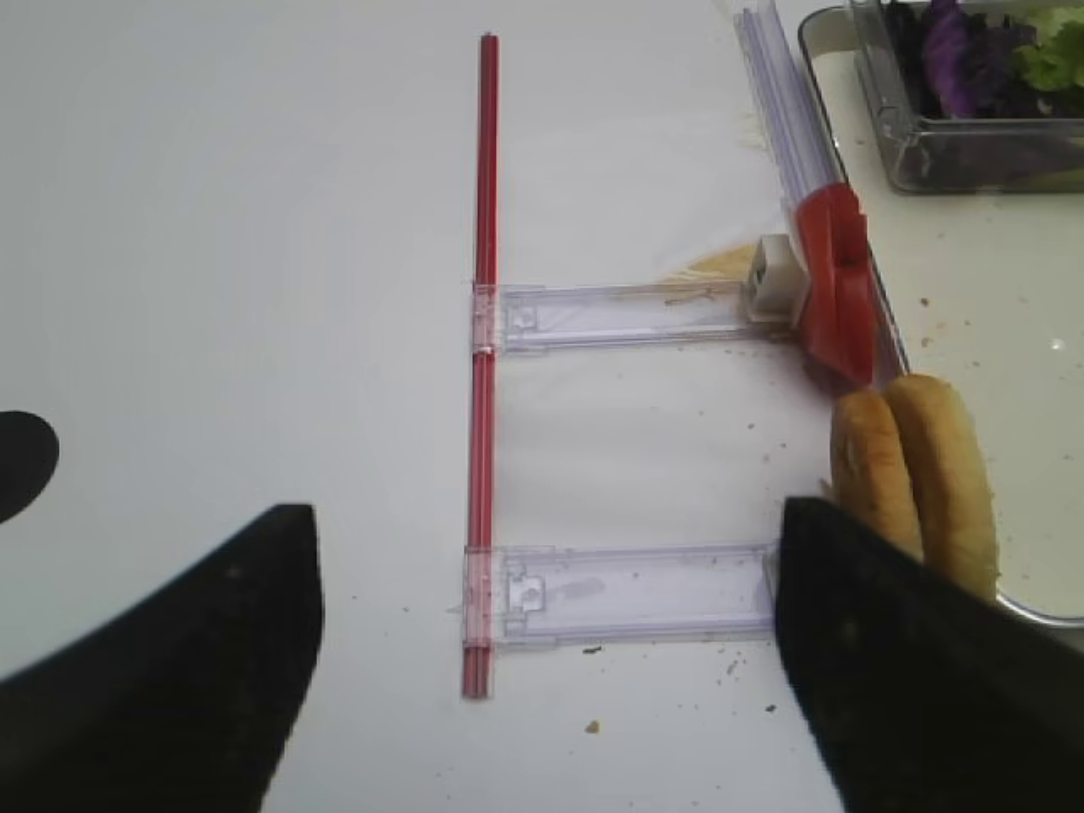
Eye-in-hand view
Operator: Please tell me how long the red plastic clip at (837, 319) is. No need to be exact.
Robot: roughly 81mm
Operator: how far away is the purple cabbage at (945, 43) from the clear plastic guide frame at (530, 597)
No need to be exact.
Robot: roughly 357mm
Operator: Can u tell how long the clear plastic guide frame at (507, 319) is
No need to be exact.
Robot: roughly 150mm
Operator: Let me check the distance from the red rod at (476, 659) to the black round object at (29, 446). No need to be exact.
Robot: roughly 230mm
